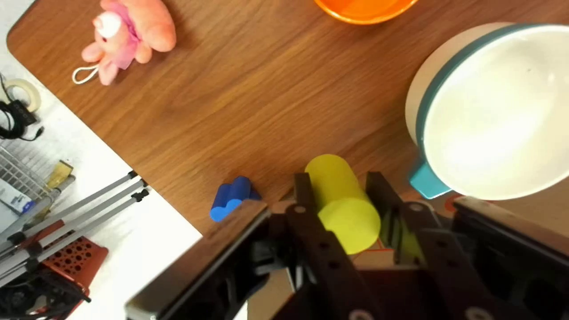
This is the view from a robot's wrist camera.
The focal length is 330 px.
- If someone denied that the yellow cylinder at 348,216 is farther from the camera than the teal handle, would they be wrong or right?
= right
- If someone said the yellow cylinder at 348,216 is farther from the camera than the teal handle, would they be wrong or right?
= wrong
- If the picture stays fixed, which way must the frame move to put the teal handle in the centre, left or right?
= right
- Would you be wrong to say the teal handle is in neither the centre nor the left of the picture?
= no
